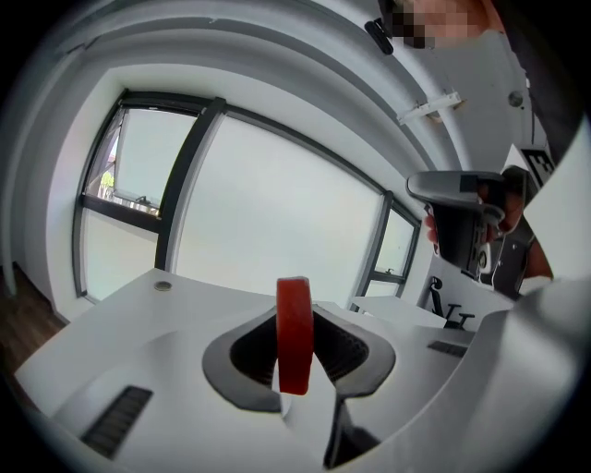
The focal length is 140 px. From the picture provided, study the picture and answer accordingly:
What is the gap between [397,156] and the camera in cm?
83.2

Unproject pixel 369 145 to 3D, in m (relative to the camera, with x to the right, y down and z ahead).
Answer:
(0.461, -0.582, 0.721)

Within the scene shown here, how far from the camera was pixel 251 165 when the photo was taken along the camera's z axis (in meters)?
0.81

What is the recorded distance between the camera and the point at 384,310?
771 millimetres

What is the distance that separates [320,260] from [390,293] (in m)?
1.24

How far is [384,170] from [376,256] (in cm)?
77.0

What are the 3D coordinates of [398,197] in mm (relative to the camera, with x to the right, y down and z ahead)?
(1040, -417, 1206)

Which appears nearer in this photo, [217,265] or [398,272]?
[217,265]

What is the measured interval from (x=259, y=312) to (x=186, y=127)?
1.16 metres

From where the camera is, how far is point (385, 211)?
3.909 feet

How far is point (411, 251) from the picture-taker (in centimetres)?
153.5

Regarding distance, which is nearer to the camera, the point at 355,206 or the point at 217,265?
the point at 217,265

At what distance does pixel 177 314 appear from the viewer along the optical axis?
30.4 cm

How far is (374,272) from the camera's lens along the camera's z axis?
4.206ft

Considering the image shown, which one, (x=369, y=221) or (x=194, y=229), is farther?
(x=369, y=221)

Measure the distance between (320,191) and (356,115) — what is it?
0.57 meters

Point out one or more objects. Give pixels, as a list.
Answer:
- meat (294,323)
- table (138,305)

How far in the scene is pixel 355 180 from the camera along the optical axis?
3.648 feet
